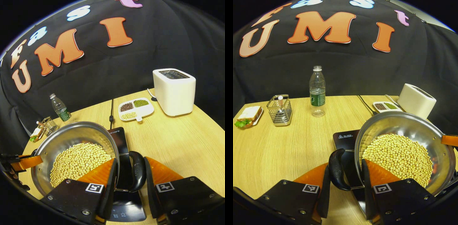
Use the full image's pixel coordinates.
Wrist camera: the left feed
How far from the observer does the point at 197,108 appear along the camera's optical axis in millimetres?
300

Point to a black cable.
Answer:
(111,116)

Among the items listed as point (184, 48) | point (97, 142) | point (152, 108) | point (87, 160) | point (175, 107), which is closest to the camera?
point (87, 160)

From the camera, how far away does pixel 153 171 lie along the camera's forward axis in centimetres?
8.9

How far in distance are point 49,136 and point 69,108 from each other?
545mm

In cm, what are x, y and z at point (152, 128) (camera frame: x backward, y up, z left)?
(-32.0, -6.4, -13.4)

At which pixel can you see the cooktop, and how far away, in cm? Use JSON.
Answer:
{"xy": [122, 142], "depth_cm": 26.2}

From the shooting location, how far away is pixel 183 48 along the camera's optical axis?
0.450 metres

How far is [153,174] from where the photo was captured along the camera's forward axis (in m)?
0.082

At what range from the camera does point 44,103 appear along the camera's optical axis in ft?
2.375

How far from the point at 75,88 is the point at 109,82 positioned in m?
0.242

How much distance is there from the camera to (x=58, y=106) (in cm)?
44.8

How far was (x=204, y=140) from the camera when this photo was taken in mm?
191

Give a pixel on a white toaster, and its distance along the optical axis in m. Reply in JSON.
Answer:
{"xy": [174, 90], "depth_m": 0.251}

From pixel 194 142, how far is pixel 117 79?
58.8 cm

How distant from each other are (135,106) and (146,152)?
255 millimetres

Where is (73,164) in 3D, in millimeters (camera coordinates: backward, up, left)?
(-220, -155, 110)

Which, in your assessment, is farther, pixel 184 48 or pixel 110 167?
pixel 184 48

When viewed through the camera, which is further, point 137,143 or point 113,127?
point 113,127

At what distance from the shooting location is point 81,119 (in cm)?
55.8
